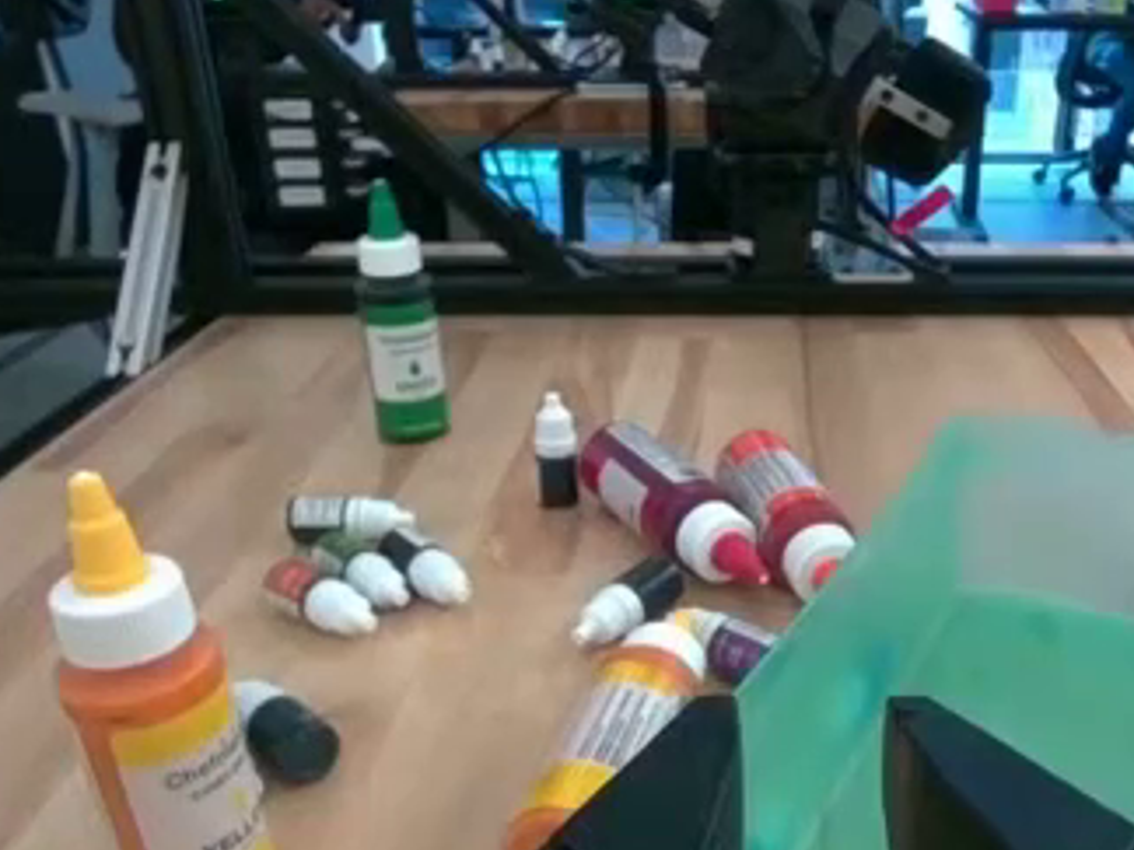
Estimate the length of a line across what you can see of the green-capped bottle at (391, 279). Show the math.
Actual size ≈ 12.2 cm
Edges: (376, 180), (418, 442)
Size in pixels = sqrt((418 - 376)^2 + (442 - 180)^2) = 265 px
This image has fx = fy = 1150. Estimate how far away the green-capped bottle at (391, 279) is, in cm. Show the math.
Distance from the camera = focal length * actual size / size in pixels = 1150 * 12.2 / 265 = 52.9 cm
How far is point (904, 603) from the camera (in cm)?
35.7
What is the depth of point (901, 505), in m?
0.340
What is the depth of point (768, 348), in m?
0.671
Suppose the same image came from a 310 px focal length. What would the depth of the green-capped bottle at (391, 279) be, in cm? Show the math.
Distance from the camera = focal length * actual size / size in pixels = 310 * 12.2 / 265 = 14.3 cm
